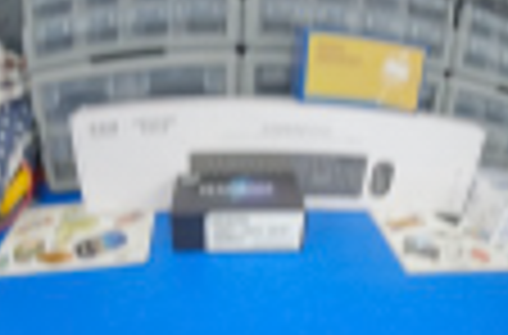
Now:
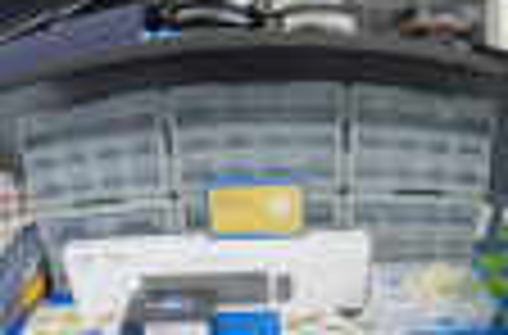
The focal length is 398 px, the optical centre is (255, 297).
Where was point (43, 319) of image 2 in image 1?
[31, 225]
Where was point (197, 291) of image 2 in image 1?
[273, 175]
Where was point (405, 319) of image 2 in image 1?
out of view
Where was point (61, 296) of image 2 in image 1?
[56, 195]
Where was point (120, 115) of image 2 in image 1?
out of view
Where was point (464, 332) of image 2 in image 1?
out of view
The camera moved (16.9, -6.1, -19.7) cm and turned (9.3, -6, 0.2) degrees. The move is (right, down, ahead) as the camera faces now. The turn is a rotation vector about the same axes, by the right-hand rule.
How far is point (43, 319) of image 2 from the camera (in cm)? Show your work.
Match in image 1: (31, 225)
Lens distortion: too large to triangulate
Depth by eye ≈ 71.5 cm
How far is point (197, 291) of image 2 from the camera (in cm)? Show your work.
Match in image 1: (273, 175)
Lens distortion: small
With the camera's turn undone = (273, 175) rotated by (-9.3, 6, -0.2) degrees = (314, 242)
Shift in x = 314 - 197 = 117 px
Pixels from centre = 314 - 255 = 59 px
Depth = (focal length · move right - pixels from centre · move ahead) / shift = (398 · 16.9 - 59 · (-19.7)) / 117 = (6726.2 - (-1162.3)) / 117 = 7888.5 / 117 = 67.4 cm
